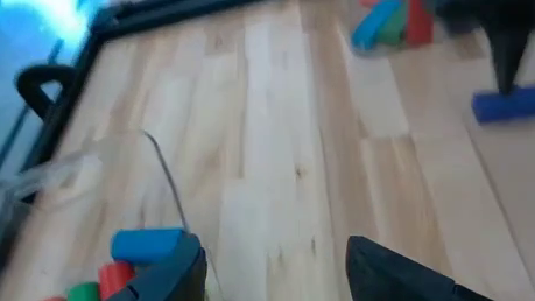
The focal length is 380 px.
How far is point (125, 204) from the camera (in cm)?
38.6
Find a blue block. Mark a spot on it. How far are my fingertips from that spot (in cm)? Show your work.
Where the fingertips would meet: at (276, 256), depth: about 11.0 cm
Blue block: at (534, 100), depth: about 30.4 cm
Forward = object depth - fingertip depth = 30.4 - 11.0 = 19.4 cm
Right of the fingertips: about 22.9 cm
Down from the fingertips: about -9.2 cm
Straight-line distance = sqrt(forward^2 + right^2 + down^2) = sqrt(19.4^2 + 22.9^2 + (-9.2)^2) = 31.4 cm
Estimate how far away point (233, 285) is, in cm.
30.1
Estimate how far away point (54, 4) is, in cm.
328.1
